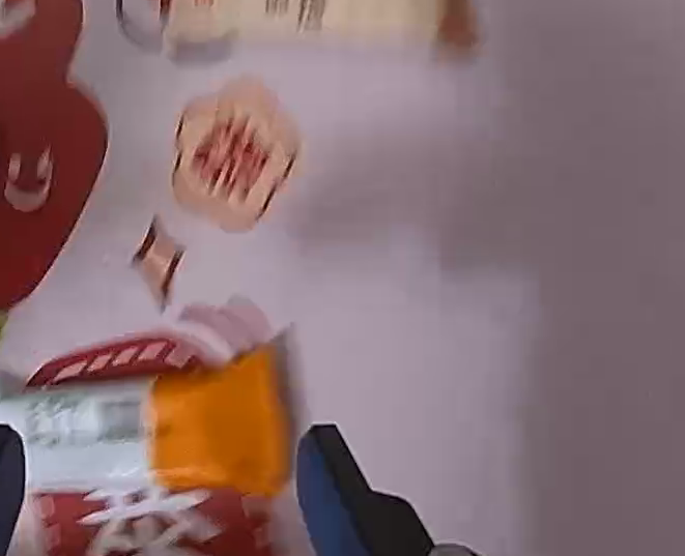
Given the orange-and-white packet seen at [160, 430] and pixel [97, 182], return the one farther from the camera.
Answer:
Pixel [97, 182]
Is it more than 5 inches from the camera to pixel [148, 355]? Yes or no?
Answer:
Yes
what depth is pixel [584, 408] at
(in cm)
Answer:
Roughly 22.3 centimetres
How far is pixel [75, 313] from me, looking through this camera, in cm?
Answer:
Roughly 24.2 centimetres
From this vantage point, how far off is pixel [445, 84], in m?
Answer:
Roughly 0.247 metres
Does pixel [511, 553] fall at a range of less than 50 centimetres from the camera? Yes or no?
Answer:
Yes
